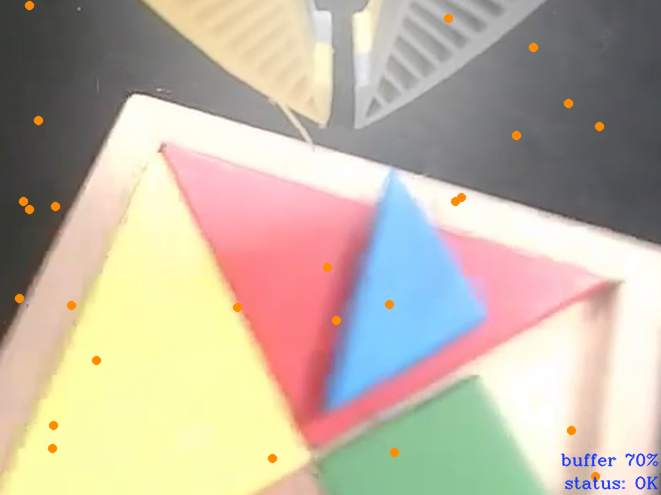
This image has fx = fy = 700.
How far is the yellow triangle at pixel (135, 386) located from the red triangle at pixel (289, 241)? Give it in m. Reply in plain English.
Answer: roughly 0.040 m
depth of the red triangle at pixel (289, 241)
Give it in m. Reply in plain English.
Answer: Somewhere near 0.141 m.
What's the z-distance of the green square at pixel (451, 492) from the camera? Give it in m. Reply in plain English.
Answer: It's about 0.128 m away.
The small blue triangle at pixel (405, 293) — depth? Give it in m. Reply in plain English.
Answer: Estimated at 0.131 m.
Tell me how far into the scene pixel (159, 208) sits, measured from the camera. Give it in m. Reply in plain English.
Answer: 0.141 m.
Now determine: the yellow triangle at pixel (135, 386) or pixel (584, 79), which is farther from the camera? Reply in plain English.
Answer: Pixel (584, 79) is further away.
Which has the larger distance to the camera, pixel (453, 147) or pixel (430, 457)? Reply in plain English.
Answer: Pixel (453, 147), it's more distant.
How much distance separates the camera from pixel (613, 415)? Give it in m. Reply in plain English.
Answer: I'd say 0.138 m.
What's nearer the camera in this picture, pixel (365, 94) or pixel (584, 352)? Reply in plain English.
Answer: Should be pixel (365, 94).
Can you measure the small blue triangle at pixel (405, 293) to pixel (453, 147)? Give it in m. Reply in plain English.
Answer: Somewhere around 0.044 m.
